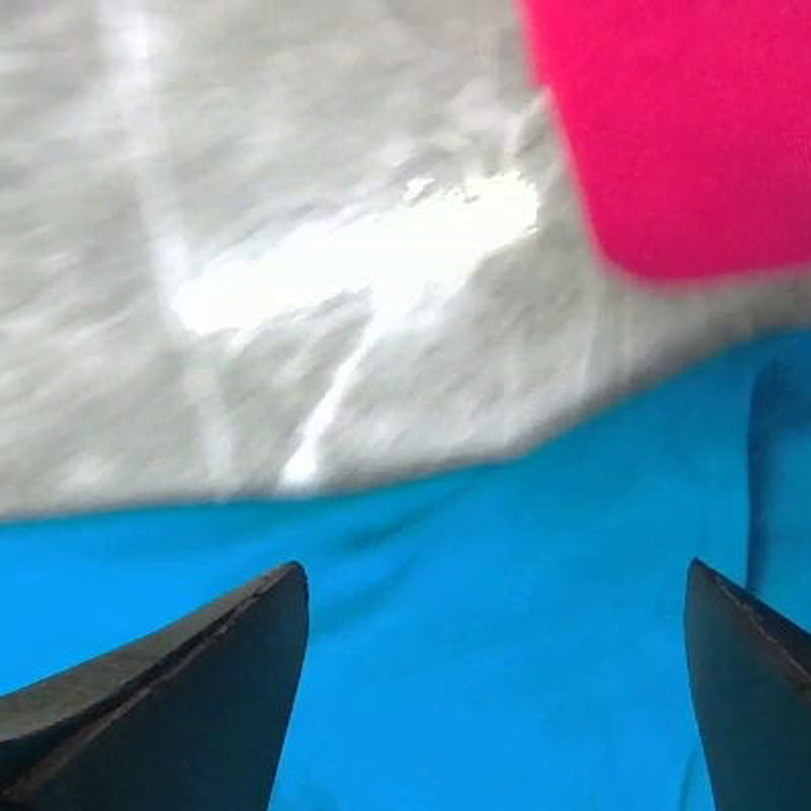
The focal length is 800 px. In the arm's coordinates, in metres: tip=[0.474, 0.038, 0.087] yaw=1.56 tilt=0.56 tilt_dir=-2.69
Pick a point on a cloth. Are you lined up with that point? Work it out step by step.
Cloth: pixel (492, 803)
Going straight down, the gripper lands at: (571, 464)
Gap right in the picture ≈ -0.023 m
Gap up in the picture ≈ -0.119 m
Picture right, in the arm's axes = (cos(yaw), sin(yaw)) = (cos(1.56), sin(1.56)) = (0.011, 1.000)
Picture up, in the arm's axes = (-sin(yaw), cos(yaw)) = (-1.000, 0.011)
Move = gap right · picture right + gap up · picture up = -0.023 · (0.011, 1.000) + (-0.119) · (-1.000, 0.011) = (0.119, -0.024) m
New position = tip + move = (0.474, 0.038) + (0.119, -0.024) = (0.593, 0.014) m
Length of the move = √(0.119² + (-0.024)²) = 0.121 m
Lined up (within 0.02 m)? 0.121 ≥ 0.02, so no
